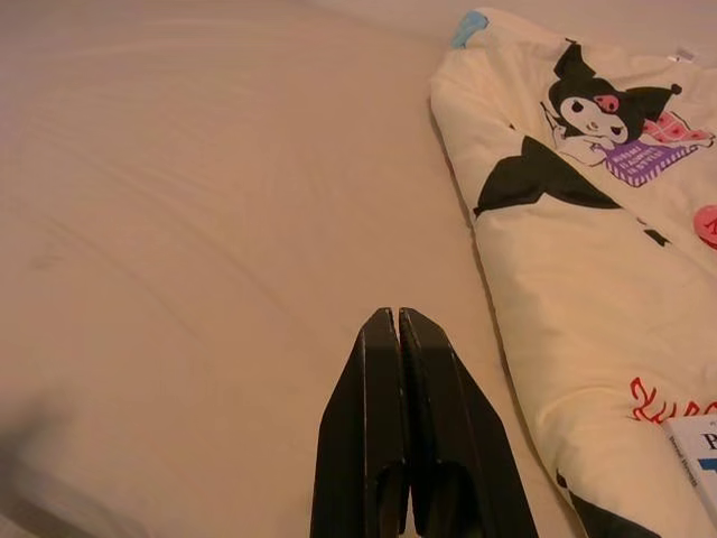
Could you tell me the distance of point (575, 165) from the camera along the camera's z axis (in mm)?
623

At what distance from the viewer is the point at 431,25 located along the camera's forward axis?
2.815 ft

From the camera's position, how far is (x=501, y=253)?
480mm

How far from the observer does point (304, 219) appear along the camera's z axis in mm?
543

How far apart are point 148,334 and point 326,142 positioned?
13.75 inches

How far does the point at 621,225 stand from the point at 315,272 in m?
0.32

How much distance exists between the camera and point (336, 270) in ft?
1.65

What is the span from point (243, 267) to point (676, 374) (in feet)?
1.36

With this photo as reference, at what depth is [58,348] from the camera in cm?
41.3

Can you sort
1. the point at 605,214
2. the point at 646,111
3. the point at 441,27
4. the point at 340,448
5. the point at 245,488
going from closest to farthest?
the point at 340,448 < the point at 245,488 < the point at 605,214 < the point at 646,111 < the point at 441,27

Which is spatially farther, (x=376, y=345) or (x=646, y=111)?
(x=646, y=111)

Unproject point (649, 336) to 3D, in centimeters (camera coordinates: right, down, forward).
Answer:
(25.7, 6.4, 40.2)

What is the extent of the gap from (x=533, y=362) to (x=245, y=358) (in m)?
0.27

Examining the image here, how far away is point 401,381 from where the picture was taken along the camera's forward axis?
0.08m

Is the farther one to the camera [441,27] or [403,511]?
[441,27]

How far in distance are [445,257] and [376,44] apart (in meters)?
0.50

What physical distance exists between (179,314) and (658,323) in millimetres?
446

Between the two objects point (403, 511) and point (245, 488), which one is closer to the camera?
point (403, 511)

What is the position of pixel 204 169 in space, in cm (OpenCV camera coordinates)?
(-19.3, -11.9, 57.2)

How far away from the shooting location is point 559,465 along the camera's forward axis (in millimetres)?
368

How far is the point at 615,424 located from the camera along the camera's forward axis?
361 millimetres

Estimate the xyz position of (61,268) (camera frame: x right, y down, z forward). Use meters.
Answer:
(-0.301, 0.004, 0.460)

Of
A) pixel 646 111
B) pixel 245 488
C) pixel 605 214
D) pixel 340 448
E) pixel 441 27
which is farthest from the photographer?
pixel 441 27
